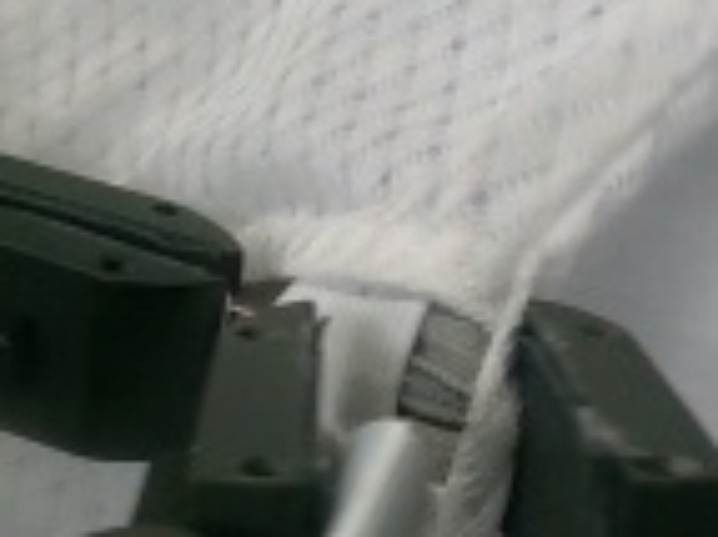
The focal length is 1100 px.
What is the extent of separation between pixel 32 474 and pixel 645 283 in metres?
0.09

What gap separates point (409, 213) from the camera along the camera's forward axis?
0.427 feet

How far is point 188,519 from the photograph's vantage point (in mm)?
71

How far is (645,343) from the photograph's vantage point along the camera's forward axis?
0.444 feet

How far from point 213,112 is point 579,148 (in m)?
0.06

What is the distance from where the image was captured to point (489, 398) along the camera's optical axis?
3.92 inches

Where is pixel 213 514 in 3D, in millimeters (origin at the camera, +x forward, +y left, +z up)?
(70, 9, -16)

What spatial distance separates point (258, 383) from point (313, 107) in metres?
0.08

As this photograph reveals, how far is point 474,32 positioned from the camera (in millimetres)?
152

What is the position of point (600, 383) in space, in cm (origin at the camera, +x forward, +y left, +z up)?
(8.6, -1.9, -0.9)

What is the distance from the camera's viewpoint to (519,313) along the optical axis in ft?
0.36

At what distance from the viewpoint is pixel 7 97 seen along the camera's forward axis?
0.624 feet

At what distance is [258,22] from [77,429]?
8.3 cm

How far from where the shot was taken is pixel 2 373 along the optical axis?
117 millimetres

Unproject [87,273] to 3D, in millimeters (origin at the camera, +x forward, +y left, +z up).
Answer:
(114, 28, -1)

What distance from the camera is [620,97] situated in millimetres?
137

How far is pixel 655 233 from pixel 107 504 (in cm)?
8.1

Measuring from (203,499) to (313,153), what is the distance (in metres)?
0.08
